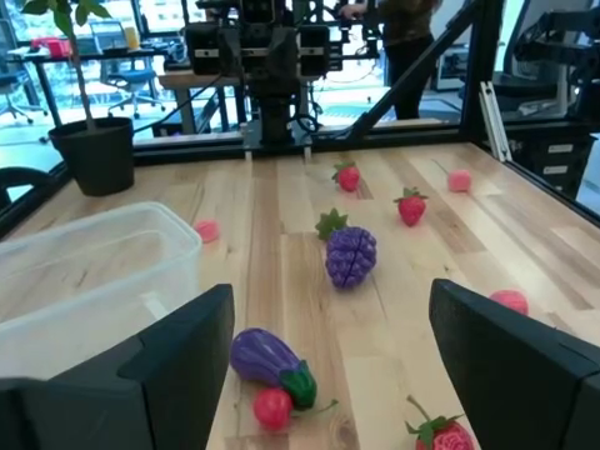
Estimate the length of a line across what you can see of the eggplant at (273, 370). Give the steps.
Physical size ≈ 2.9 cm
Edge pixels: (266, 384), (288, 347)
Apparent size = √((288 - 266)² + (384 - 347)²) = 43 px
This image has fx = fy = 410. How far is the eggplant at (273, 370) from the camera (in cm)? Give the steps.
Depth = focal length × physical size / apparent size = 410 × 2.9 / 43 = 27.7 cm
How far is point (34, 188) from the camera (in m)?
0.64
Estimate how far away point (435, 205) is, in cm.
53.9
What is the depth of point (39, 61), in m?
3.88
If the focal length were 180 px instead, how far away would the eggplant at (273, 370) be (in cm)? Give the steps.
Depth = focal length × physical size / apparent size = 180 × 2.9 / 43 = 12.1 cm
